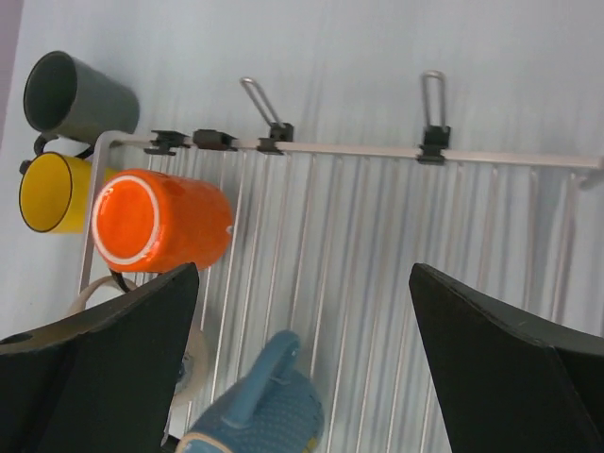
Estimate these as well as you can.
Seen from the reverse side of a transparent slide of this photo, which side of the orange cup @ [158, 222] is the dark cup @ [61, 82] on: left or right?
Right.
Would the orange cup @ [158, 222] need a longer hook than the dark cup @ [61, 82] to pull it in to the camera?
No.
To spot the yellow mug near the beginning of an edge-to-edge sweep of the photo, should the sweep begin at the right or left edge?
Left.
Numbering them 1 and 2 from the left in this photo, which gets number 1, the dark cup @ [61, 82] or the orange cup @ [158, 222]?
The dark cup.
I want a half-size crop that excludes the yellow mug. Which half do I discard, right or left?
Left.
